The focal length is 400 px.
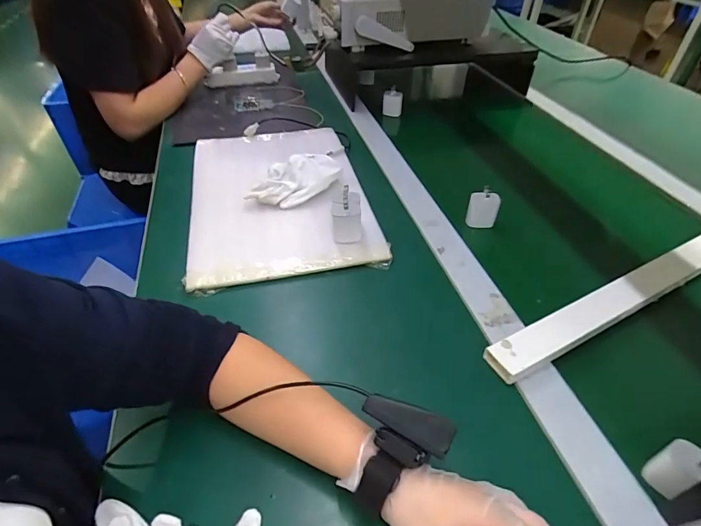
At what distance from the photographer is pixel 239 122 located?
0.833m

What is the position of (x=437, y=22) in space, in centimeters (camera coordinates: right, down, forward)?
(19.8, -54.7, 91.8)

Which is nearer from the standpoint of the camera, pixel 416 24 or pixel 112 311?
pixel 112 311

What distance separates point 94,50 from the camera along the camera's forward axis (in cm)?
77.0

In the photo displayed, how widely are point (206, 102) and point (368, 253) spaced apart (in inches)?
23.95

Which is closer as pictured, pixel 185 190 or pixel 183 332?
pixel 183 332

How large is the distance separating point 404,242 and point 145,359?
36.2 centimetres

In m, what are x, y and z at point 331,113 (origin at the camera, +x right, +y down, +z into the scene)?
(-0.042, -0.330, 0.891)

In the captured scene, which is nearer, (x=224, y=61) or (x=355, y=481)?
(x=355, y=481)

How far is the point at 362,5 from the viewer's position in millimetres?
844

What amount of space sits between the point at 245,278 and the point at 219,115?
0.503m

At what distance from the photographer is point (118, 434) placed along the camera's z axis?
1.202 ft

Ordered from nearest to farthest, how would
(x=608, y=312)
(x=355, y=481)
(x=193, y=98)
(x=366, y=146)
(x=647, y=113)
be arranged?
(x=355, y=481) < (x=608, y=312) < (x=366, y=146) < (x=193, y=98) < (x=647, y=113)

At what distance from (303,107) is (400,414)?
30.24 inches

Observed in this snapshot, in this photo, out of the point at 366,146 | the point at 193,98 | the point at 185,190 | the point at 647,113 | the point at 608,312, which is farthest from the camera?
the point at 647,113

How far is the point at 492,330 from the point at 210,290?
1.149ft

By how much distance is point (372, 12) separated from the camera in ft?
2.768

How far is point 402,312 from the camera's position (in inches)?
20.41

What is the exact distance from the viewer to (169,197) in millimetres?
692

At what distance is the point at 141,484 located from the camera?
35.2 centimetres

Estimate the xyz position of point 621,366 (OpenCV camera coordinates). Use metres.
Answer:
(0.319, 0.122, 0.473)

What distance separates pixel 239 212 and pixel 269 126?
0.253 m

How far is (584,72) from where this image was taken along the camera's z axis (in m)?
1.122
